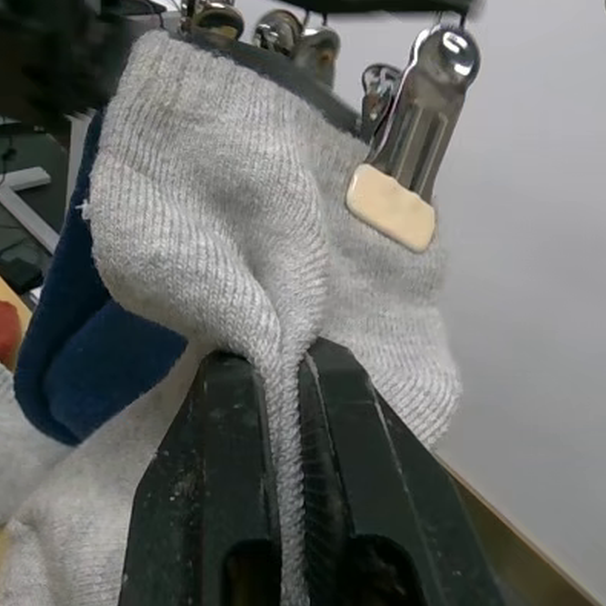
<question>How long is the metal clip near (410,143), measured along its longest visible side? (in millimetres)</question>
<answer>34 millimetres</answer>
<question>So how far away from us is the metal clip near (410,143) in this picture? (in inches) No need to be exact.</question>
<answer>5 inches</answer>
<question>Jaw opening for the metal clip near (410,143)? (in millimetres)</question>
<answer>14 millimetres</answer>
